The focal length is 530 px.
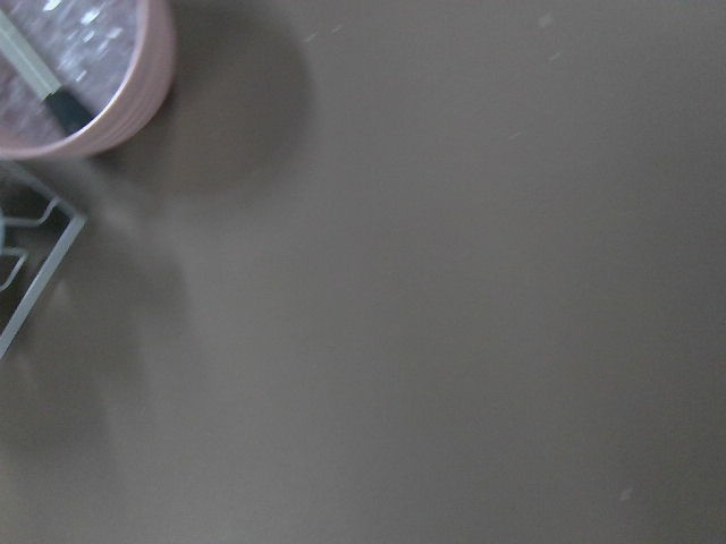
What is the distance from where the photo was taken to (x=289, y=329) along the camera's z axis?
1.255 feet

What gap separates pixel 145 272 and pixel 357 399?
191mm

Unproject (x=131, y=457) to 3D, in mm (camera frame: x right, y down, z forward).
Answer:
(-181, 142, 411)

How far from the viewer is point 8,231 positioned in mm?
418

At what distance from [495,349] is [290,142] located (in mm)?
207

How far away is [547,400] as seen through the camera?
0.35 meters

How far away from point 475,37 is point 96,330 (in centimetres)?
36.0

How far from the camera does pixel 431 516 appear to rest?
36.1cm

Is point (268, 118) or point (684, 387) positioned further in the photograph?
point (268, 118)

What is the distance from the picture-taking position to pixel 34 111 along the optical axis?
401mm

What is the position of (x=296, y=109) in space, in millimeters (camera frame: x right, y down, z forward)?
(-49, -121, 386)

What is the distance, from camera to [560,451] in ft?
1.15

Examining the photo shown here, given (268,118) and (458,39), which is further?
(268,118)

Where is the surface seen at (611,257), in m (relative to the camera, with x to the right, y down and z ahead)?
(0.165, -0.012, 0.351)

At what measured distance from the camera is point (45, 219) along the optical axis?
41.3cm

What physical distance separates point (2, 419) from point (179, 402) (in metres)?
0.17

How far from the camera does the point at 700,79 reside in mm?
341

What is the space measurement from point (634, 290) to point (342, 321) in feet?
0.65

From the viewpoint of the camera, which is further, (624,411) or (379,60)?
(379,60)

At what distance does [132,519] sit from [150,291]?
179 millimetres

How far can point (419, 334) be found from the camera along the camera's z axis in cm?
36.4
